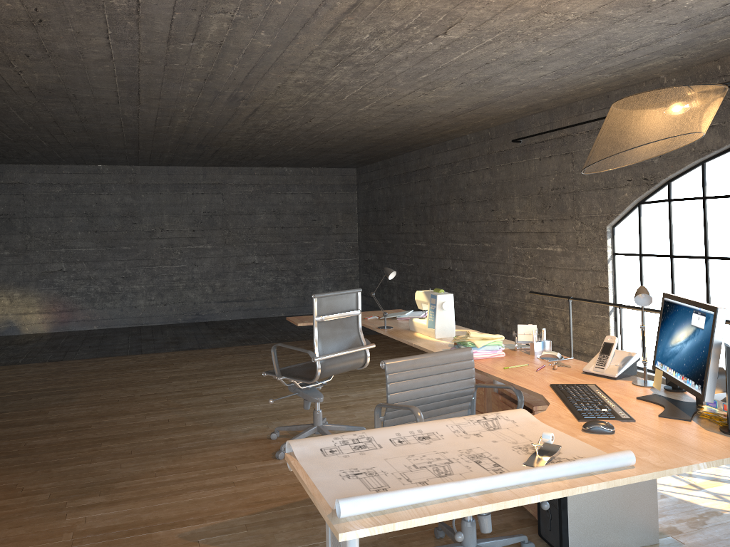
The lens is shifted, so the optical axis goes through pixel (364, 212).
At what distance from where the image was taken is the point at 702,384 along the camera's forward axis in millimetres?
2064

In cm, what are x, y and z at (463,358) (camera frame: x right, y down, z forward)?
(44, 65, 282)

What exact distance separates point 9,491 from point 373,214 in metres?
7.66

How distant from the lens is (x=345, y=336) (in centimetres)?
406

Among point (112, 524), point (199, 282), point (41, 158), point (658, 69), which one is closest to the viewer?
point (112, 524)

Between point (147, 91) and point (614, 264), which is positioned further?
point (614, 264)

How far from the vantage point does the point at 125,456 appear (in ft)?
13.1

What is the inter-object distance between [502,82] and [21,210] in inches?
314

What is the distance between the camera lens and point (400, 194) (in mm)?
9575

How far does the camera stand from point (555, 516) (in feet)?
8.79

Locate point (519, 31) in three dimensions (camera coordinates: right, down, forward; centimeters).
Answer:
(88, -104, 360)

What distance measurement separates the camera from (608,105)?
17.5 ft

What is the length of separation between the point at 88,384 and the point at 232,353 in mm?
1731

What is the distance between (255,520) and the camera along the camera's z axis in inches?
121

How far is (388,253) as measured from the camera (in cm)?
1007

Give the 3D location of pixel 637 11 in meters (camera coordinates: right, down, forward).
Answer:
(1.43, -1.06, 3.30)

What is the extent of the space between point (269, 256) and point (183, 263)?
1.44 metres

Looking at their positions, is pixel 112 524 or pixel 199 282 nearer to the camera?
pixel 112 524

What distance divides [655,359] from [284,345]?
223 cm

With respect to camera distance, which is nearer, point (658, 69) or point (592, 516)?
point (592, 516)

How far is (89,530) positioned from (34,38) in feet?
8.54

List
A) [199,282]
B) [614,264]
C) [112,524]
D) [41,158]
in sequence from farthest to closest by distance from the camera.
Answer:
[199,282], [41,158], [614,264], [112,524]

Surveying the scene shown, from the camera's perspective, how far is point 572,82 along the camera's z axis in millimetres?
4918
